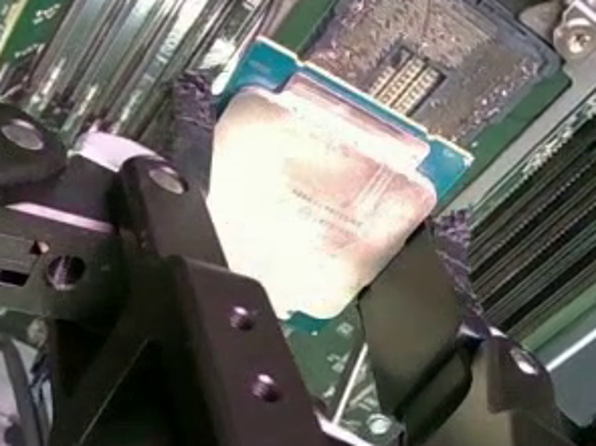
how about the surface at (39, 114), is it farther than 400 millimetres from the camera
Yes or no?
No.
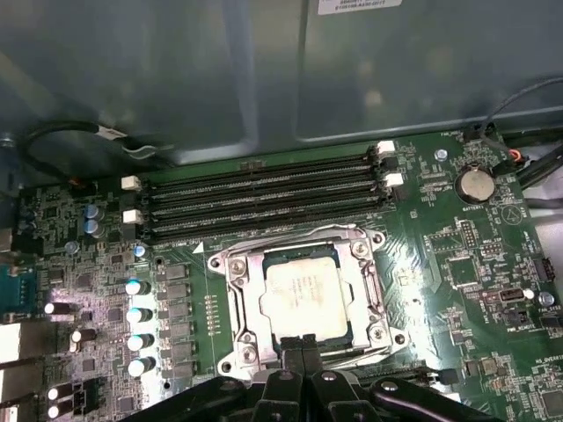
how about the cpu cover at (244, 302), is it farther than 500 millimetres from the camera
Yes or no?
No.
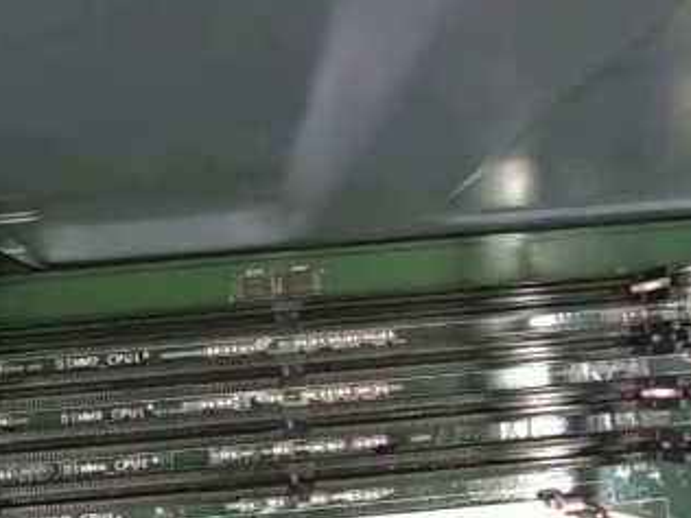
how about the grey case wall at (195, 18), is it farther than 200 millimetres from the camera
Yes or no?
No.
